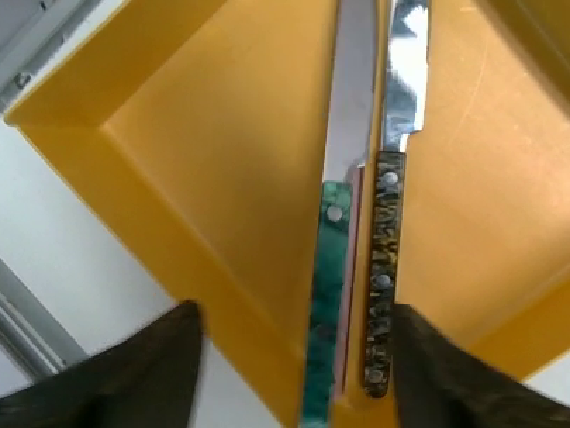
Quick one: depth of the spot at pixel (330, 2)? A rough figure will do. 0.24 metres
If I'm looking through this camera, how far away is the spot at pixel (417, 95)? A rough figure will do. 0.24 metres
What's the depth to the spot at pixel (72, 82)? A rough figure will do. 0.22 metres
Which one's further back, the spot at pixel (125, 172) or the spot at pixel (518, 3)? the spot at pixel (125, 172)
